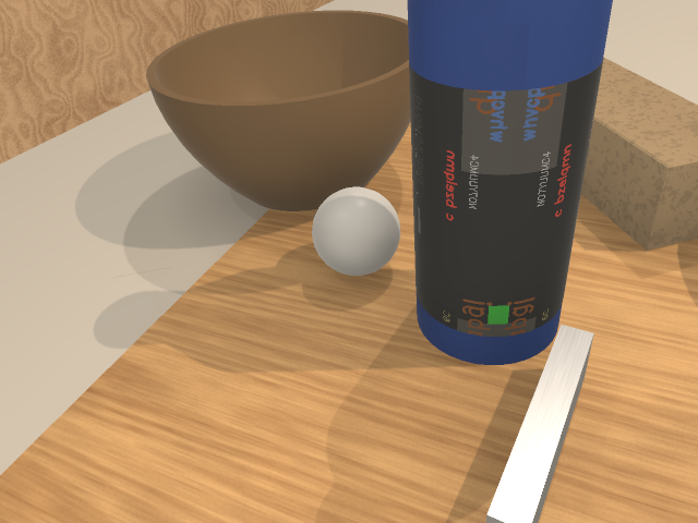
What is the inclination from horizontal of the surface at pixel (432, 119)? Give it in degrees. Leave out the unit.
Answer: 90
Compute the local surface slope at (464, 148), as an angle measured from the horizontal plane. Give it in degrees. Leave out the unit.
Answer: 90
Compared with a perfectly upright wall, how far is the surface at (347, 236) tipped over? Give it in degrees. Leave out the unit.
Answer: 28
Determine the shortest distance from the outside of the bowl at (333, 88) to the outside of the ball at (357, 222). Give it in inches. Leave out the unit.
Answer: 0.7
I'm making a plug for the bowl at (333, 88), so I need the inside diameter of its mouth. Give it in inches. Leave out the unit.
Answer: 5.4
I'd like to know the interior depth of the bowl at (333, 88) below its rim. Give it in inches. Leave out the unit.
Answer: 2.7
